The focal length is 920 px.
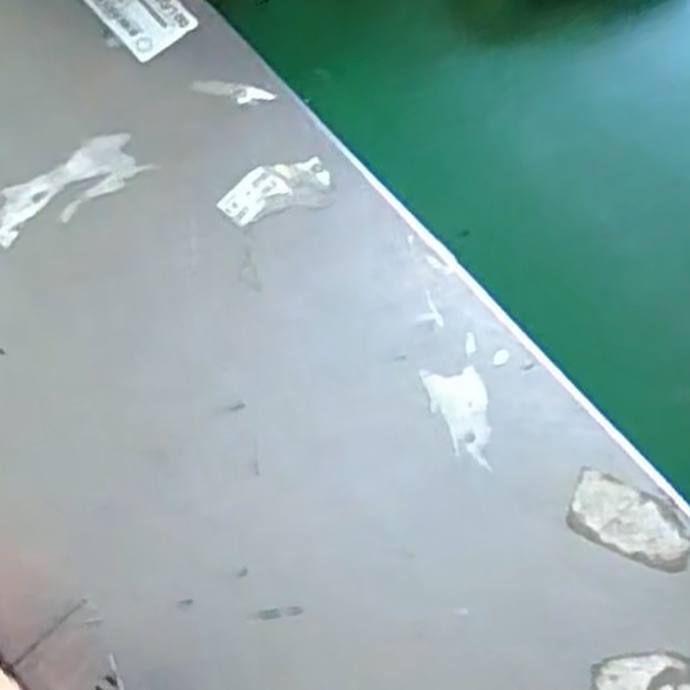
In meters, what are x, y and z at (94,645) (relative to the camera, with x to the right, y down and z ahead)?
(-0.091, 0.110, 0.317)

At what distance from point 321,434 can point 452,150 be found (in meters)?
0.157

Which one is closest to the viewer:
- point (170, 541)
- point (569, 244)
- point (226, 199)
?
point (170, 541)

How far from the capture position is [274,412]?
361 mm

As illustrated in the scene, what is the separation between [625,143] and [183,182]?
0.206m

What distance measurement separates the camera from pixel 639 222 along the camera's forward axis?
1.478 feet

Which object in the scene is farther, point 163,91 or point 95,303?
point 163,91

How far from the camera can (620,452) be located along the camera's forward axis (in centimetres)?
38.1

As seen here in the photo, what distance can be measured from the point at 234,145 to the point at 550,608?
224 millimetres

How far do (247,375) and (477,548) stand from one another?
0.111 meters

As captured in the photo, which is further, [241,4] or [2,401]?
[241,4]

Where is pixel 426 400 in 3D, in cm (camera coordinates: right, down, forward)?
(3.0, 2.3, 37.3)

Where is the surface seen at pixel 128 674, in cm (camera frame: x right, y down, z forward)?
(-7.8, 12.0, 31.5)

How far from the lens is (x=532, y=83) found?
18.57 inches

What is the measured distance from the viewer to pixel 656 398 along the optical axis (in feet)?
1.374

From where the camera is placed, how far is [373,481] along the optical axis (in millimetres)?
358

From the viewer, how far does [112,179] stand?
0.385 metres

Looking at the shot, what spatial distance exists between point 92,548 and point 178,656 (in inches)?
2.03

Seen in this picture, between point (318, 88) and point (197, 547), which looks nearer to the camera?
point (197, 547)

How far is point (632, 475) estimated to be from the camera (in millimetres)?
378

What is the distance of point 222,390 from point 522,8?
0.248 m

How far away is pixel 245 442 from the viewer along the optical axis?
1.162 ft

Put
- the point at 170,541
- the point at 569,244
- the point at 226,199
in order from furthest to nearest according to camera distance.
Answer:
1. the point at 569,244
2. the point at 226,199
3. the point at 170,541
